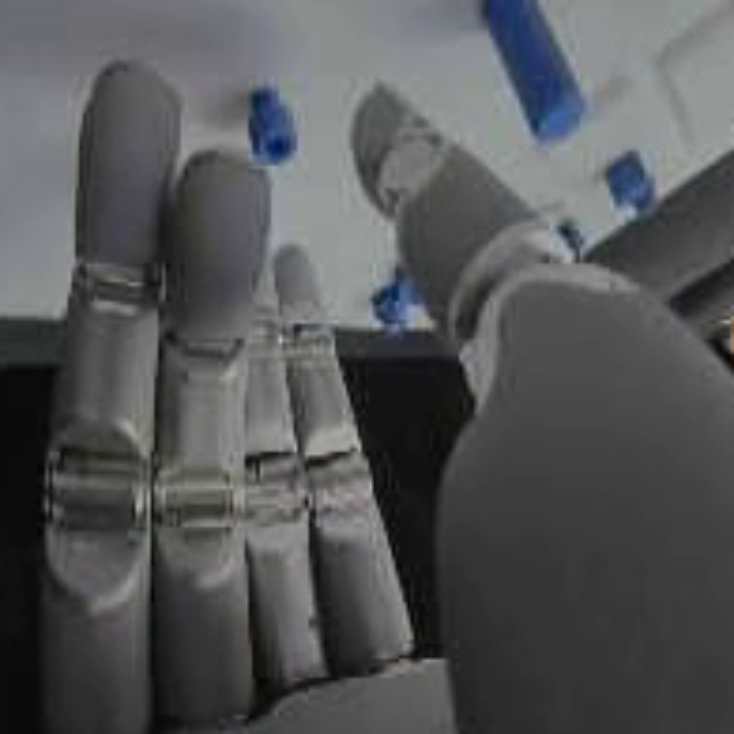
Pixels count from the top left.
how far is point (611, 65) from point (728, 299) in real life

Between point (728, 299) and point (611, 65), the distance is 1.380 meters.

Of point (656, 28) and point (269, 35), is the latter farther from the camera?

Nope.

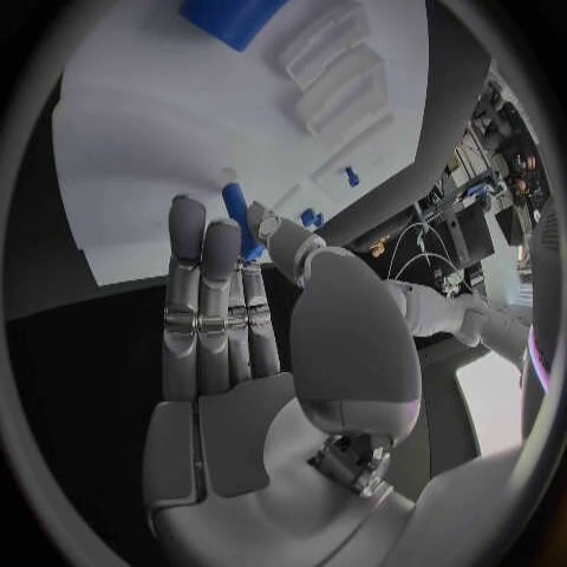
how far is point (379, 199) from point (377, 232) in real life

Between point (377, 232) and point (379, 199), the distance is 1.089 meters.

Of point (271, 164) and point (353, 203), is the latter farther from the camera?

Yep.

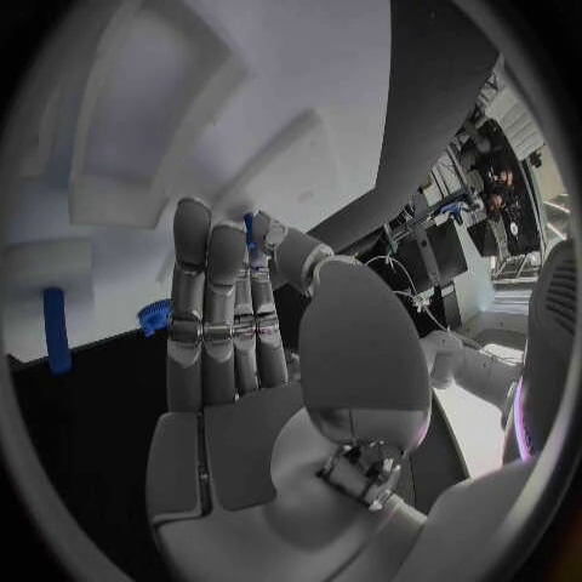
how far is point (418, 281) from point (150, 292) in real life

Between point (150, 292) and point (418, 281), the distance is 1.327 meters.

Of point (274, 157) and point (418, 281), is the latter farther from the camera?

Yep.

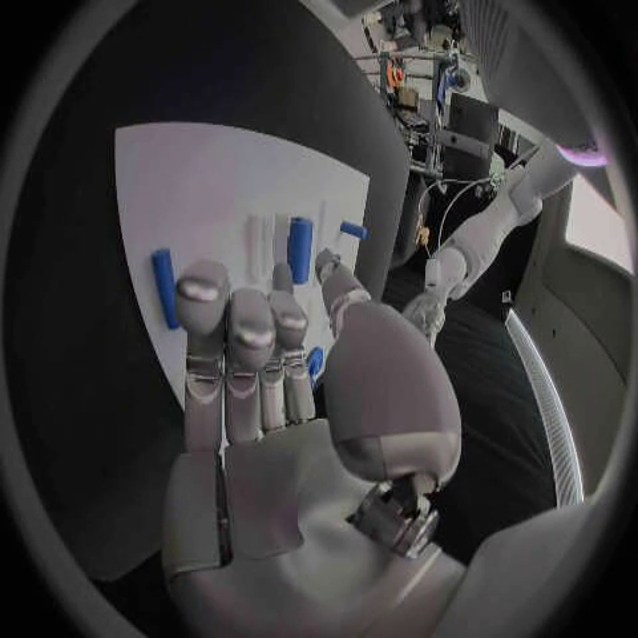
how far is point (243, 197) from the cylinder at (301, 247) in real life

Between the cylinder at (301, 247) and point (243, 197), the distance is 0.072 meters.

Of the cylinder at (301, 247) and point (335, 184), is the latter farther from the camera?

Yep.

